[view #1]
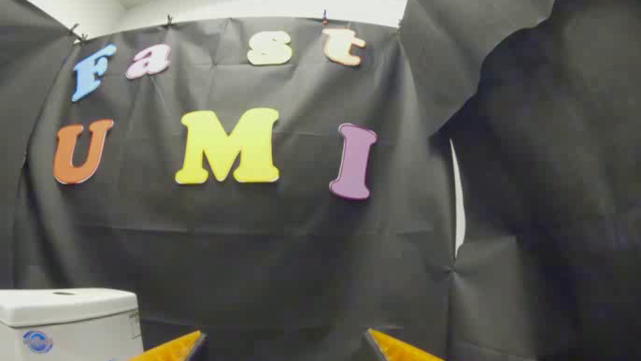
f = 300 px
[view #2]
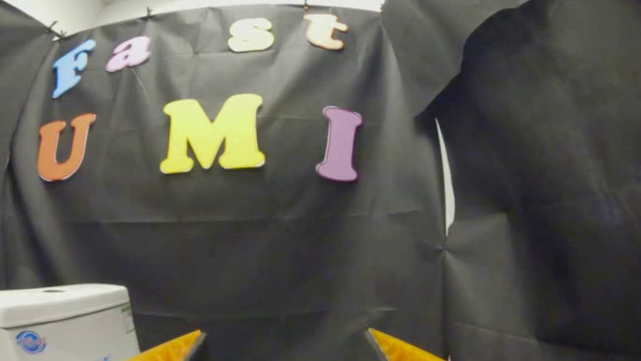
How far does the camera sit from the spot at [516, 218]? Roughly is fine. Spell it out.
Twenty-five inches

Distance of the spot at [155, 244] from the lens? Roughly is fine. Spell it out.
Thirty-eight inches

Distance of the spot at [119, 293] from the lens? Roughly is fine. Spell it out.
Twenty inches

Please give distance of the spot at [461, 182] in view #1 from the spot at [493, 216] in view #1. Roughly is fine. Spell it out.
Eight inches

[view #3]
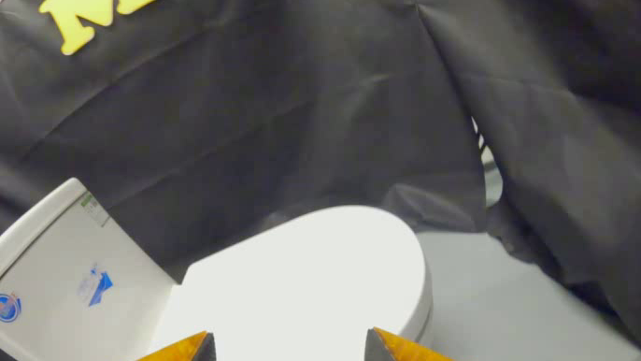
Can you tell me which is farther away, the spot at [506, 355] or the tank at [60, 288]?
The spot at [506, 355]

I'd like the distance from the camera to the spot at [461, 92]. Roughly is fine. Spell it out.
Twenty-seven inches

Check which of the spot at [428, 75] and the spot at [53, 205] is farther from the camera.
The spot at [428, 75]

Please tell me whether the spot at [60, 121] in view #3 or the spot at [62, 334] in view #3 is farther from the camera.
The spot at [60, 121] in view #3

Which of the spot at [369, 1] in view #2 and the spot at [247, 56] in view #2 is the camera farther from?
The spot at [369, 1] in view #2

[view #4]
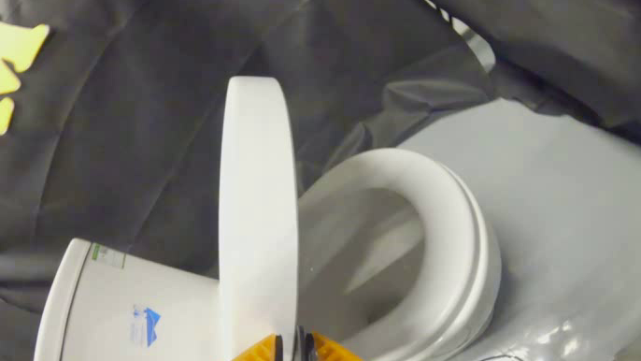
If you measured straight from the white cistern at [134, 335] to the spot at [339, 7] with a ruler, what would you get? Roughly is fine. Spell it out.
Thirty-eight inches

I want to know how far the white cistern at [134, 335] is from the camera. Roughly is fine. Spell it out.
Fourteen inches

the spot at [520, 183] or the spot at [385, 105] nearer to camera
The spot at [520, 183]

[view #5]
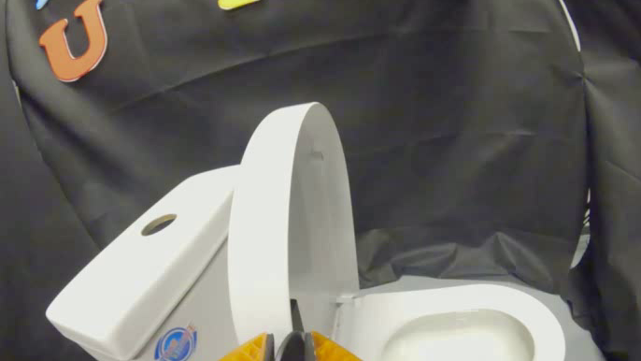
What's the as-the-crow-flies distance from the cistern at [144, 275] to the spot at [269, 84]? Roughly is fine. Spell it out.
Twenty-nine inches

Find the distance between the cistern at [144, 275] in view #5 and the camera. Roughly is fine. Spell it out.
Nine inches

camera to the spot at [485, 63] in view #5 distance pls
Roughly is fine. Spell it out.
Twenty-nine inches

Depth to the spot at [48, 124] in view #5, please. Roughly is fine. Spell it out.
Thirty inches

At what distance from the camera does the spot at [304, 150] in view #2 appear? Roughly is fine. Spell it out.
Forty-four inches

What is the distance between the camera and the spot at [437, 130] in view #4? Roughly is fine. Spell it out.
Thirty-four inches

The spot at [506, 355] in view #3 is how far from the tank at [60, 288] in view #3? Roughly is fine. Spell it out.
Thirty-four inches

